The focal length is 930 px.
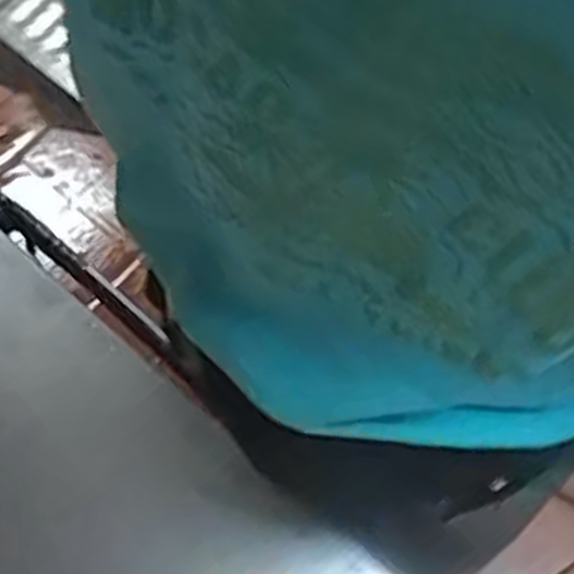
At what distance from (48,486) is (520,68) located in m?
0.547

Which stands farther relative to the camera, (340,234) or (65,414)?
(65,414)

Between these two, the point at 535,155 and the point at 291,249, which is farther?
the point at 291,249

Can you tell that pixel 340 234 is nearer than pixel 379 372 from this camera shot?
Yes

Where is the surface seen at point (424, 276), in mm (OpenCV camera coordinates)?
(55, -4, 371)

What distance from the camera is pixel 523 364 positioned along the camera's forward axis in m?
0.378

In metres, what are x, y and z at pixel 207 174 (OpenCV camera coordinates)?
(-0.032, -0.045, 0.393)

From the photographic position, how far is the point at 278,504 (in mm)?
689

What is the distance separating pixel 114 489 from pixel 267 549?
0.404ft

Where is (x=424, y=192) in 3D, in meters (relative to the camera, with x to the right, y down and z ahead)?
(0.049, -0.033, 0.328)

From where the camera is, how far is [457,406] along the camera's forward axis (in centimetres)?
42.6

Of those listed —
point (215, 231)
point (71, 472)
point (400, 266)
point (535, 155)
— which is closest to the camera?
point (535, 155)

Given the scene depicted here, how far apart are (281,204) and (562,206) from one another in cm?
12.3

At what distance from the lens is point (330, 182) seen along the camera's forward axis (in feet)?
1.138

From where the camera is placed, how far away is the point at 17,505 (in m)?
0.699

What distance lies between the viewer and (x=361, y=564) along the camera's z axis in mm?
665

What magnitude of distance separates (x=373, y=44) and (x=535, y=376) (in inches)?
6.55

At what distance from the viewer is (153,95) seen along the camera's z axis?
37.9 centimetres

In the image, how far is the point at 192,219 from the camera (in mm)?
450

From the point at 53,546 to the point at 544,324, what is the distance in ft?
1.523

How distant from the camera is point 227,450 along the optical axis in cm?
70.4

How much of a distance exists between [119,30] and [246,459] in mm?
411

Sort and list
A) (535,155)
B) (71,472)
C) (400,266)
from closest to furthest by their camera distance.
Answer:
(535,155)
(400,266)
(71,472)
